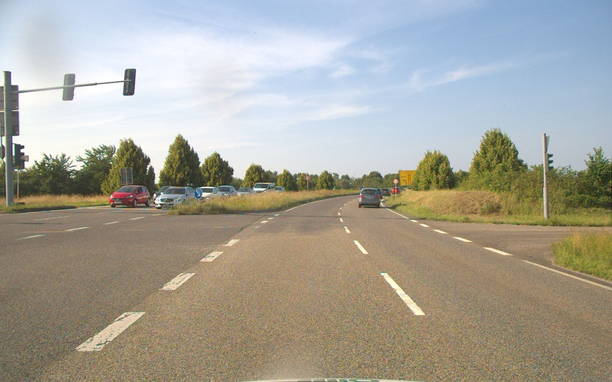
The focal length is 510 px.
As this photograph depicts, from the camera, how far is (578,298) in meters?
7.57

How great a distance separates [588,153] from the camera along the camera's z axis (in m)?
30.1

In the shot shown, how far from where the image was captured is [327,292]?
7641 mm

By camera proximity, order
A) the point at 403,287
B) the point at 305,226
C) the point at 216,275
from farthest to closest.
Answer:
the point at 305,226
the point at 216,275
the point at 403,287

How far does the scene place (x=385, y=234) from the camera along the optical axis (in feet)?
57.4

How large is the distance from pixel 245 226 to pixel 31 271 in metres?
11.4

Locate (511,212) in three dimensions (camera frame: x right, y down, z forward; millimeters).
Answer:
(11190, 1326, 28705)

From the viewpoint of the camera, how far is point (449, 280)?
29.0ft

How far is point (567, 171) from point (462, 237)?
742 inches

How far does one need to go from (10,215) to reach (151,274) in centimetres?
2056

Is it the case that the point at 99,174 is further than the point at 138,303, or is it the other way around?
the point at 99,174

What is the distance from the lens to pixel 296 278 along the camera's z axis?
876 centimetres

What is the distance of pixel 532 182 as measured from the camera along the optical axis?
31.0 meters

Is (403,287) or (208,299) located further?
(403,287)

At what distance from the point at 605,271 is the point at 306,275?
554 cm

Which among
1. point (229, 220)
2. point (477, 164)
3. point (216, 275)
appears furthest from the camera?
point (477, 164)

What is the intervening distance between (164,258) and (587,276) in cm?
839

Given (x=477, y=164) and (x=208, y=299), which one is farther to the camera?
(x=477, y=164)

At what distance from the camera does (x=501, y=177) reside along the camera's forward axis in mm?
33391

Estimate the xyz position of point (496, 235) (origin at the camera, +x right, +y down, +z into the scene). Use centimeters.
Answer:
(641, 158, 1780)

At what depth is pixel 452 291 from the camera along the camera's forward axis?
25.8 ft

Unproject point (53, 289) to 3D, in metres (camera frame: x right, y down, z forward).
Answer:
(-3.78, 1.43, 7.55)

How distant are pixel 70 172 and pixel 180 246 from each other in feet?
239
